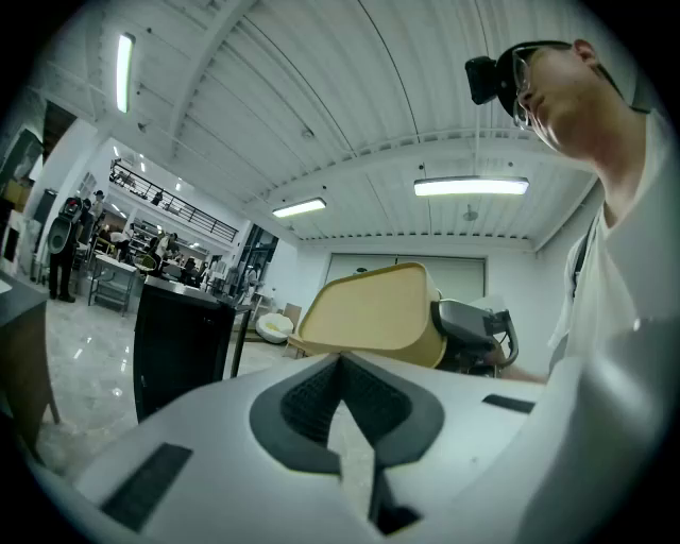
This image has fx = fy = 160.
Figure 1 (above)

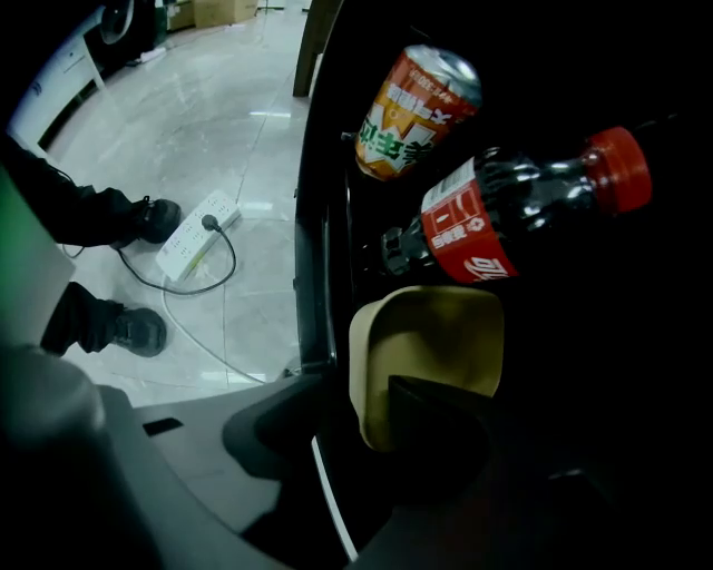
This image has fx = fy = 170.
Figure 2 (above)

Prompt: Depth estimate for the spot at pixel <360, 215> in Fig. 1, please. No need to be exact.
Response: 2.8 metres

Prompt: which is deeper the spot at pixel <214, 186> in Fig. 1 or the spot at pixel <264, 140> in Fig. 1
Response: the spot at pixel <214, 186> in Fig. 1

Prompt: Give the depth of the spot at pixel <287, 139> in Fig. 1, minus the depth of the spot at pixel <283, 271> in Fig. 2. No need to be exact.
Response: 1.1 metres

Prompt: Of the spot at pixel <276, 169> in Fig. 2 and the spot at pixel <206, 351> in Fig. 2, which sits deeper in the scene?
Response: the spot at pixel <276, 169> in Fig. 2

